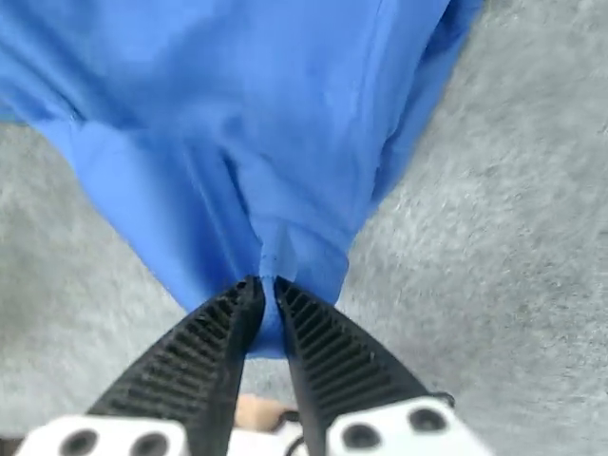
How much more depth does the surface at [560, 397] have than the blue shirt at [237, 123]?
Depth difference is 0.084 metres.

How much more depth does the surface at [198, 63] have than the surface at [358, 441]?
Depth difference is 0.101 metres.

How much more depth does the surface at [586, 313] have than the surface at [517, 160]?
Depth difference is 0.037 metres.

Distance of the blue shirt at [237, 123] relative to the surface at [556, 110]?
It's about 0.139 metres.

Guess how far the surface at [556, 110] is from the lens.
Looks like 0.190 metres.

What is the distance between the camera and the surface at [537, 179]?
It's roughly 0.205 metres from the lens.

